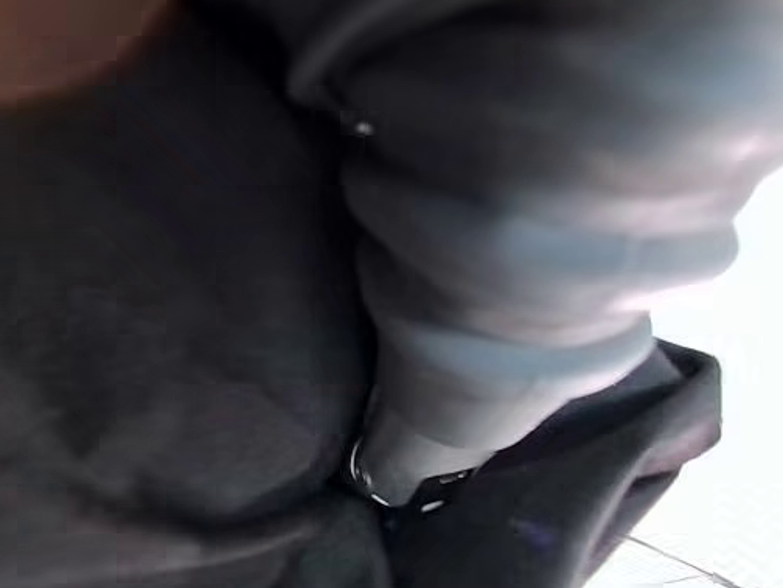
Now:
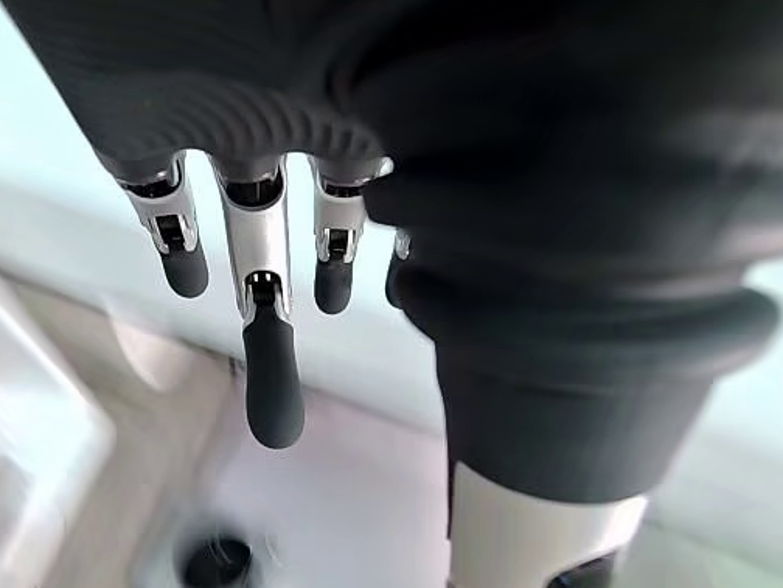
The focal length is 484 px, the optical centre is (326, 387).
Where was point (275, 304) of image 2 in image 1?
moved
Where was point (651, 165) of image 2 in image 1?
moved
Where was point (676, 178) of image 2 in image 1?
moved
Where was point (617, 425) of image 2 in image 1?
moved
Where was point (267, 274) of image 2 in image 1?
moved
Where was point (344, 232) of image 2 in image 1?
moved
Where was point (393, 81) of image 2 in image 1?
on the gripper
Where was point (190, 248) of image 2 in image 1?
moved
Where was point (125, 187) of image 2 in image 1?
moved
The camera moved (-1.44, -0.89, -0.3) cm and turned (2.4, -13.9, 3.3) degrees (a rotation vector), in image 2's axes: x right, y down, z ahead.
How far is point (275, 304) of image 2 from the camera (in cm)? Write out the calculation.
Match in image 1: it moved, so can't triangulate
Depth ≈ 16.2 cm
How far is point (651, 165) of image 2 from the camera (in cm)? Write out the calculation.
Match in image 1: it moved, so can't triangulate
Depth ≈ 5.0 cm
